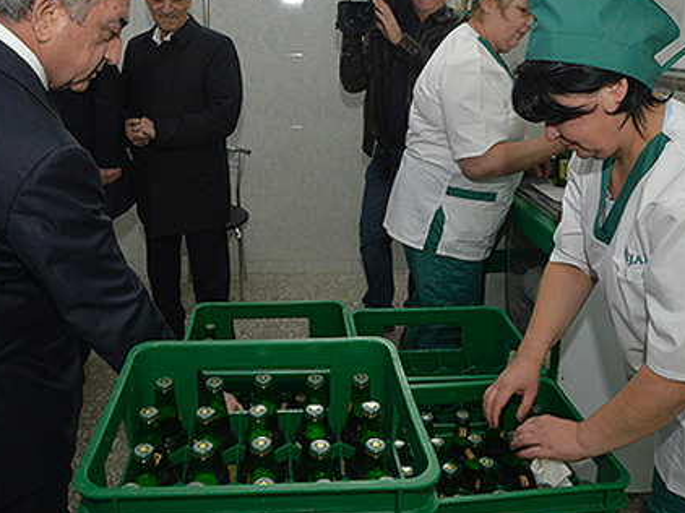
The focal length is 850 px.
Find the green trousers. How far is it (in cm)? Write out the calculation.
Position in the image: (440, 288)
Opposite edges: (435, 348), (442, 211)
Size in the image = sqrt((442 - 435)^2 + (348 - 211)^2) = 137 px
Physical size ≈ 38.6 cm
Distance from the camera = focal length * physical size / size in the image = 850 * 38.6 / 137 = 239.5 cm
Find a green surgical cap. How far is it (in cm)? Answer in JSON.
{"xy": [599, 25], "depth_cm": 125.9}
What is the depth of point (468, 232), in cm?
233.1
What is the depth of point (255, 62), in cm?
372.9
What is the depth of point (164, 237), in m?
3.009
